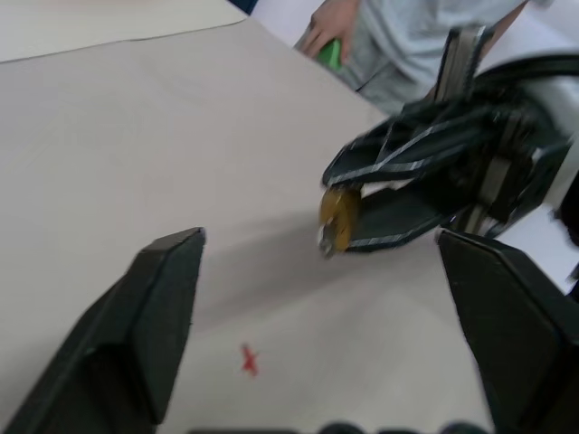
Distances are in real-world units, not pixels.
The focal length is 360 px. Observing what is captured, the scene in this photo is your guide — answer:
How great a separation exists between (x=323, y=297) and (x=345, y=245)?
0.448ft

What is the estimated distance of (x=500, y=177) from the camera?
5.35 inches

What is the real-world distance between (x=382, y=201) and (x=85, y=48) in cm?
29.2

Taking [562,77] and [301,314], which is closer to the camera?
[562,77]

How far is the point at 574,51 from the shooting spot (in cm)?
14.5

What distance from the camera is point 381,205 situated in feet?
0.474

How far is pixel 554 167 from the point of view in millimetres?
130

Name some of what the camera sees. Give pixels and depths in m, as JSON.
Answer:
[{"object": "padlock", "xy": [336, 219], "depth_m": 0.123}]

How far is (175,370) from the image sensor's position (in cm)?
7.6

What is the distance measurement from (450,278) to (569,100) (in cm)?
9.9

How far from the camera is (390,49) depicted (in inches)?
34.55

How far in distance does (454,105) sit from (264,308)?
0.152m

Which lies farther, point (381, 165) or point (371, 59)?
point (371, 59)

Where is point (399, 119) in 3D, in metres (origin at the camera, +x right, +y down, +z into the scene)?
(0.040, -0.035, 0.128)

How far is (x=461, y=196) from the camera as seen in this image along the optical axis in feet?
0.488

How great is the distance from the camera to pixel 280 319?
0.724ft

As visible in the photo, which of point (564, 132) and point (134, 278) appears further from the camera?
point (564, 132)

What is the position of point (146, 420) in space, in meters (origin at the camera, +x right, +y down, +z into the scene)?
(-0.028, 0.039, 0.068)
